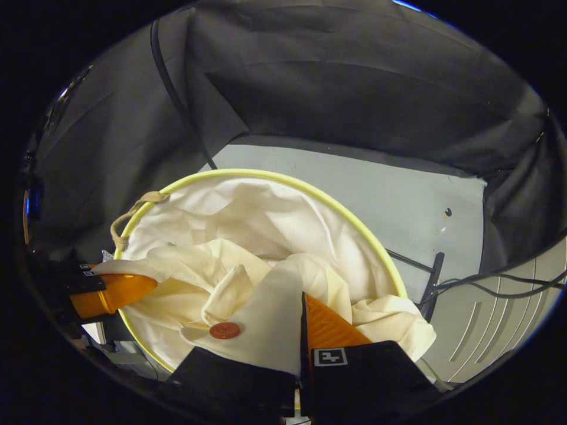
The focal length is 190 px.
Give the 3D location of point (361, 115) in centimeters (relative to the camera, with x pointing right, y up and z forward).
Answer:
(33.2, 48.4, 67.7)

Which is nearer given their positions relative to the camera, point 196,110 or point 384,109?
point 384,109

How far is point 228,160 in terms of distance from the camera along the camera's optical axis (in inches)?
37.05

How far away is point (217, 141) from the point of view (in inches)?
37.74

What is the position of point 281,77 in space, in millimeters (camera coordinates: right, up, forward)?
(-23, 635, 596)

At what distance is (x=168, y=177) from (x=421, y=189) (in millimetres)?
1156

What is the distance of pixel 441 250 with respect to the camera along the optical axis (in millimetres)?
535

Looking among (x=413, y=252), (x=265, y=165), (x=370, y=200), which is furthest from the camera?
(x=265, y=165)

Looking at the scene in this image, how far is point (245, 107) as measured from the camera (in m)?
0.784

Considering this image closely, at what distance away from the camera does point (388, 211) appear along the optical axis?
671 mm

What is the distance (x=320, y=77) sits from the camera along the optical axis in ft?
1.825

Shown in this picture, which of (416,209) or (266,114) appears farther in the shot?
(266,114)

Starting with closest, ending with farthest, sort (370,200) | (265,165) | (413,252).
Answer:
1. (413,252)
2. (370,200)
3. (265,165)

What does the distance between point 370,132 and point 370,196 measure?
354 mm

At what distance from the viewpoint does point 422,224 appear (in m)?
0.614

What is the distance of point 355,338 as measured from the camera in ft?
0.252

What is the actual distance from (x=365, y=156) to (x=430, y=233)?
20.51 inches

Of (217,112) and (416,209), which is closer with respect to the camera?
(416,209)

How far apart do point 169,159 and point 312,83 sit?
0.689 meters

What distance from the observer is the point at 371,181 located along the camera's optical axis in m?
0.764

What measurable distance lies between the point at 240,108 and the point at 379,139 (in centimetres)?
70.2

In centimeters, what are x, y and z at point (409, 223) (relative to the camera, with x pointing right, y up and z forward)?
(49.7, -4.6, 62.8)

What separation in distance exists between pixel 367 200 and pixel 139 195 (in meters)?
0.956
